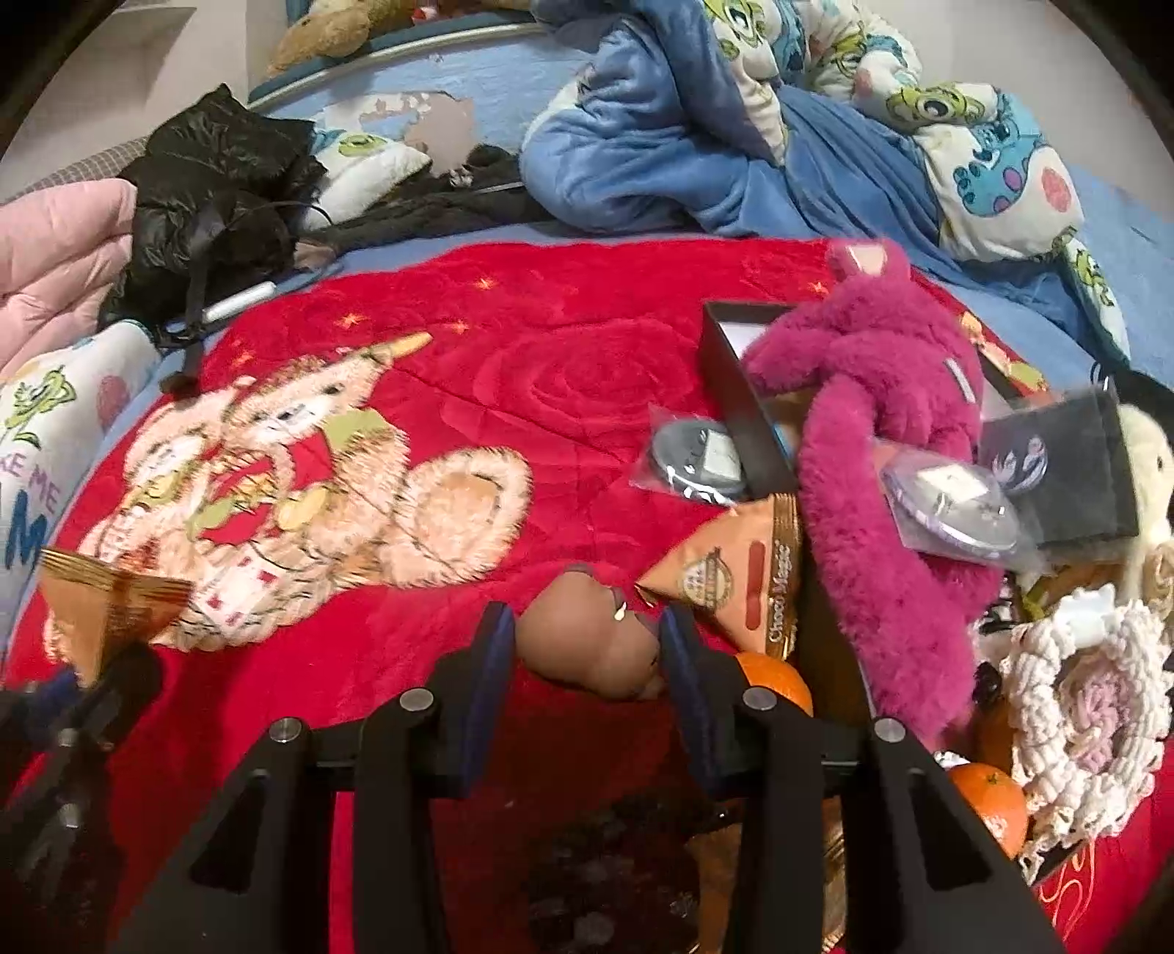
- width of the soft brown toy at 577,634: 2.7 centimetres.
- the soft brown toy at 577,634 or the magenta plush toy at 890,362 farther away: The magenta plush toy.
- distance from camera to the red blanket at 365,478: 20.9 centimetres.
